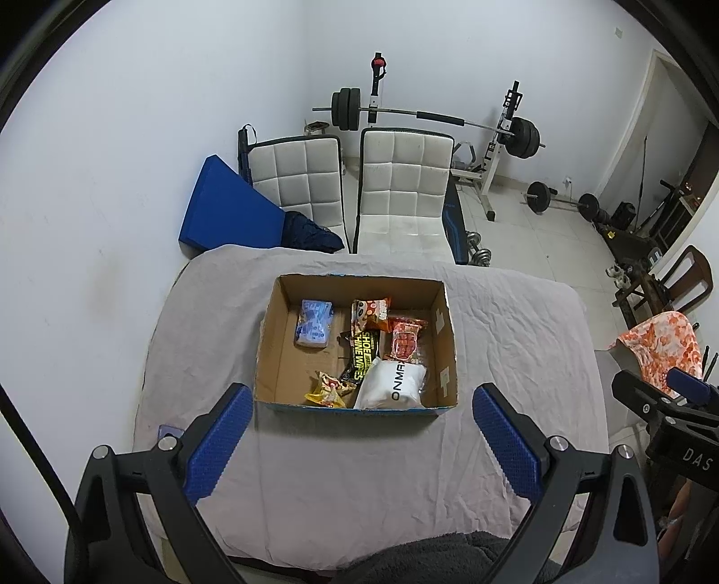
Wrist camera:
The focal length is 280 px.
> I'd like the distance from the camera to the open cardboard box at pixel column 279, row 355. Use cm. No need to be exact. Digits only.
52
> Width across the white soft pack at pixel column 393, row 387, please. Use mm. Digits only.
104
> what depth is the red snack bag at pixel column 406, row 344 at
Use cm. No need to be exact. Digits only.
52
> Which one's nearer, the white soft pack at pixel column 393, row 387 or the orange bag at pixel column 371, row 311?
white soft pack
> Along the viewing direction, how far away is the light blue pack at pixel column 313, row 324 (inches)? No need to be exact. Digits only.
21
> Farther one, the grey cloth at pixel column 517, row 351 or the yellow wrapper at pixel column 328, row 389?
grey cloth
